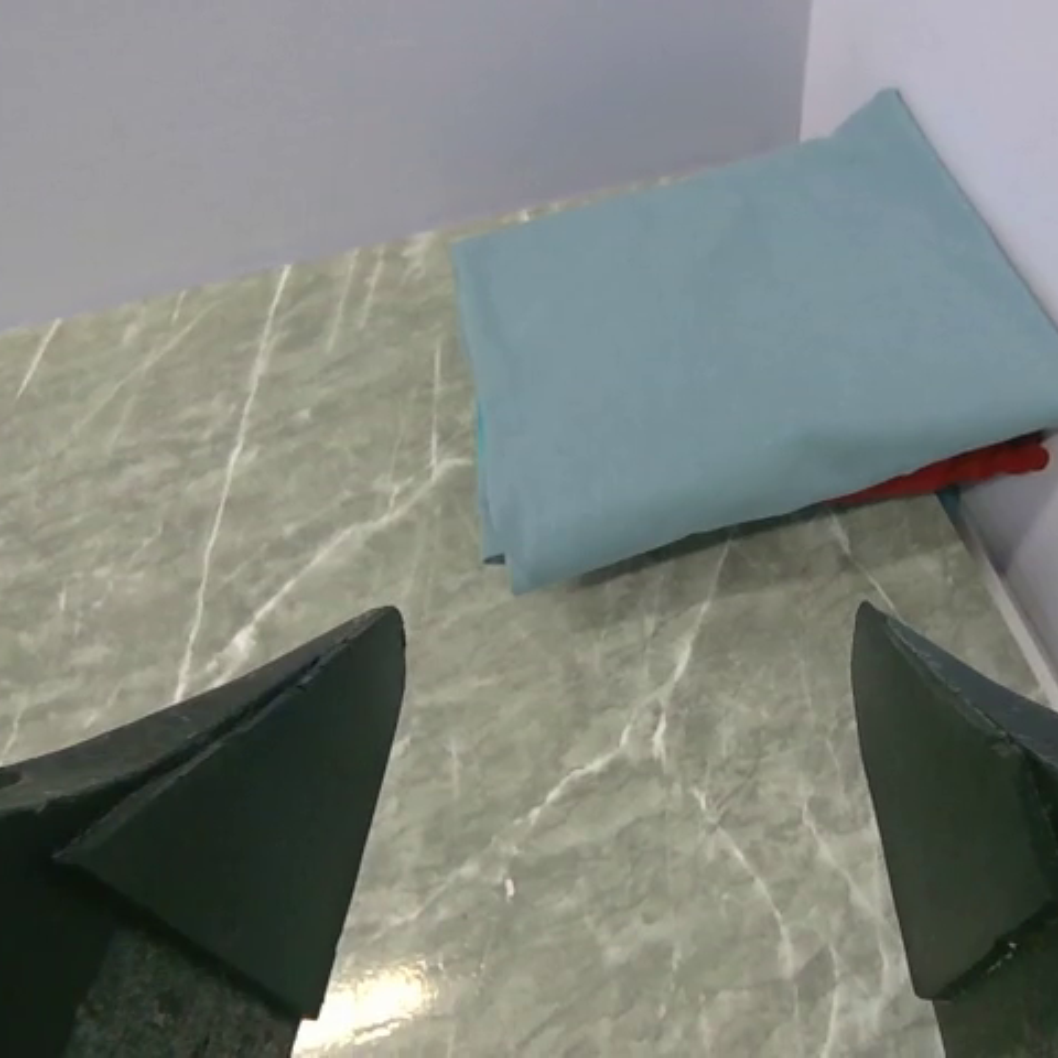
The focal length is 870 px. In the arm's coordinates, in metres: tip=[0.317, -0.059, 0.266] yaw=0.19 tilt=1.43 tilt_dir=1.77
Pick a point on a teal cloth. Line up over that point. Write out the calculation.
Teal cloth: at (765, 336)
Where the gripper would land: (684, 888)
Offset right in the image ≈ 0.043 m
Offset up in the image ≈ 0.220 m
Image right, in the arm's axes = (cos(yaw), sin(yaw)) = (cos(0.19), sin(0.19)) = (0.982, 0.189)
Image up, in the arm's axes = (-sin(yaw), cos(yaw)) = (-0.189, 0.982)
Move = offset right × image right + offset up × image up = 0.043 × (0.982, 0.189) + 0.220 × (-0.189, 0.982) = (0.001, 0.224) m
Target = tip + move = (0.317, -0.059) + (0.001, 0.224) = (0.318, 0.165) m
Distance to move = √(0.001² + 0.224²) = 0.224 m
Lined up before moving (within 0.02 m)? 0.224 ≥ 0.02, so no
